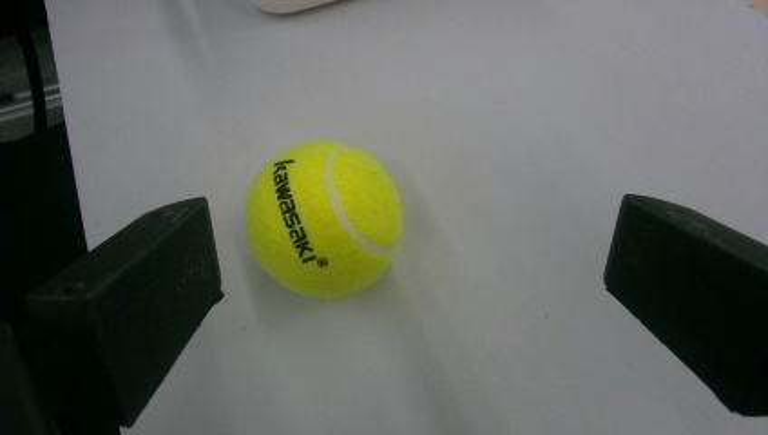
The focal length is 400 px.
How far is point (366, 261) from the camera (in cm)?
15.2
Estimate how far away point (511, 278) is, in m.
0.197
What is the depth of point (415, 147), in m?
0.234
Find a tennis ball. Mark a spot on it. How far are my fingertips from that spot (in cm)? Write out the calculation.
Where the fingertips would meet: at (414, 240), depth ≈ 11.2 cm
Tennis ball: at (323, 212), depth ≈ 14.3 cm
Ahead = object depth - fingertip depth = 14.3 - 11.2 = 3.1 cm
Right of the fingertips ≈ -3.0 cm
Down from the fingertips ≈ -0.8 cm
Straight-line distance = √(ahead² + right² + down²) = √(3.1² + (-3.0)² + (-0.8)²) = 4.4 cm
